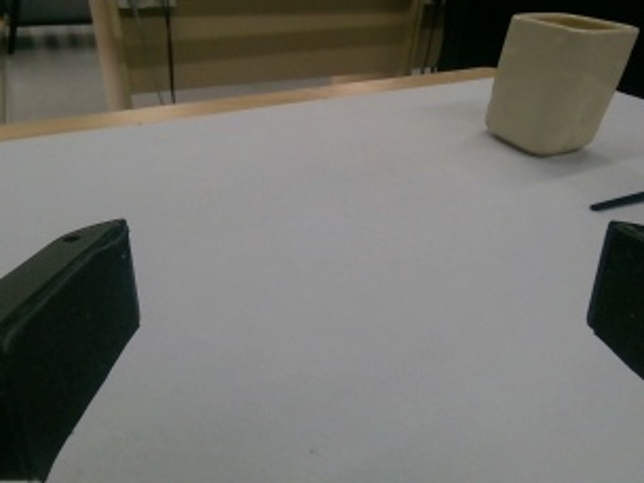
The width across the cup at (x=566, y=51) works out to 0.10 m.
